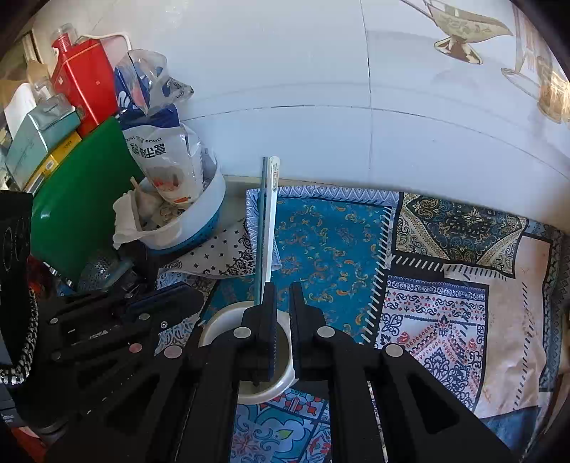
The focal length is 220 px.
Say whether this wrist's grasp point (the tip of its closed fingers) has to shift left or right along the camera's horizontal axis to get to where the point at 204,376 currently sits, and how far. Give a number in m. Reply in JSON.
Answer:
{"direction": "left", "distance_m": 0.024}

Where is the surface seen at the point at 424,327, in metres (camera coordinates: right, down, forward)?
(0.179, 0.113, 0.210)

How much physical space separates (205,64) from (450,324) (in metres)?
0.47

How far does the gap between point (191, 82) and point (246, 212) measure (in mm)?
220

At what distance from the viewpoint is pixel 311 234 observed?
12.95 inches

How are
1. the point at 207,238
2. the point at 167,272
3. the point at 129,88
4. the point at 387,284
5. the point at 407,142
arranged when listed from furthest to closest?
the point at 207,238 > the point at 167,272 > the point at 387,284 > the point at 407,142 > the point at 129,88

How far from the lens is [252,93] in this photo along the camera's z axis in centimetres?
24.0

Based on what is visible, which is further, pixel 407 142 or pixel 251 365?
pixel 407 142

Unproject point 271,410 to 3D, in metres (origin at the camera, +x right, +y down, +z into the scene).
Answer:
(-0.008, 0.203, 0.195)

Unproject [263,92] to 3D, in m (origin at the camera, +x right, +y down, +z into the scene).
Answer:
(-0.020, -0.180, 0.234)

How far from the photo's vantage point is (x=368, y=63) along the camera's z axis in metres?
0.16

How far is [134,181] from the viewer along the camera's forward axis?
1.054 feet

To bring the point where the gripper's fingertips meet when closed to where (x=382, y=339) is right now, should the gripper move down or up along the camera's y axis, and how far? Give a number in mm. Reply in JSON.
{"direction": "down", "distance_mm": 86}

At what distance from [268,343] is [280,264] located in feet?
0.75

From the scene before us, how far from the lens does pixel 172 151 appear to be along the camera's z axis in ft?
0.77

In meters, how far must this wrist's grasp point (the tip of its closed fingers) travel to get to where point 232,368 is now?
0.07

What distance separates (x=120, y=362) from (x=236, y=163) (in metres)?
0.34

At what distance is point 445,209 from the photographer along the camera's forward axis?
0.24 metres

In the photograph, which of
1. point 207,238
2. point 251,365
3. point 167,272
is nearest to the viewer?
point 251,365

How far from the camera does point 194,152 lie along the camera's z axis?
249 millimetres

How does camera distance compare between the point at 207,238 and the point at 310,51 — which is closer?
the point at 310,51

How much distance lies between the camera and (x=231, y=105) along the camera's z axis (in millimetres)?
264

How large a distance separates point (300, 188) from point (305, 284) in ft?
0.44

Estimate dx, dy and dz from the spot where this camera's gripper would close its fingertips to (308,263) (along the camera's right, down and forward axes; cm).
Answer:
(4.0, 0.2, 17.3)

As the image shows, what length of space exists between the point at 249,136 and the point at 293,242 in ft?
0.57

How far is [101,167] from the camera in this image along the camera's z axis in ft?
0.93

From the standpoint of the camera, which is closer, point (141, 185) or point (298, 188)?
point (298, 188)
